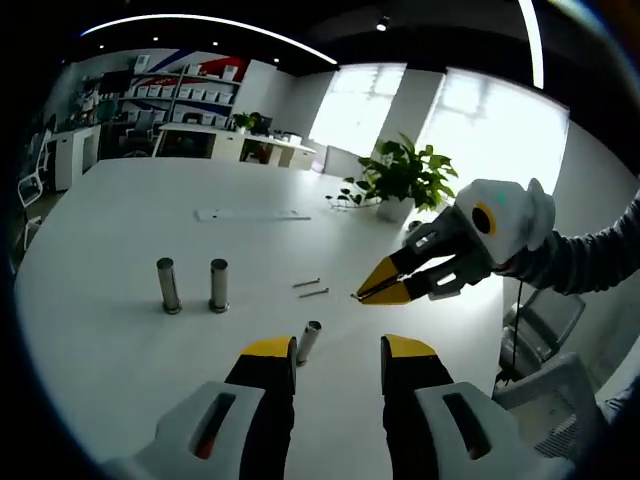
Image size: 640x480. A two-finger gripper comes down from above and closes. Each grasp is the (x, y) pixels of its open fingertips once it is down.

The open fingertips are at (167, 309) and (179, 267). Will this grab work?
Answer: Yes

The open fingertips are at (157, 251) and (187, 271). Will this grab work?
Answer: No

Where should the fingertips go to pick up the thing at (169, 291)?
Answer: [[151, 288], [185, 283]]

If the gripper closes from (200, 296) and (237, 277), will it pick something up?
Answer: Yes

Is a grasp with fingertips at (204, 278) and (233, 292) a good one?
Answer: Yes

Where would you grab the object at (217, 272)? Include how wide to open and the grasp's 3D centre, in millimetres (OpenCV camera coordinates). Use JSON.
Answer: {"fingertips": [[201, 284], [236, 287]], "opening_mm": 41, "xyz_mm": [-128, 47, 208]}

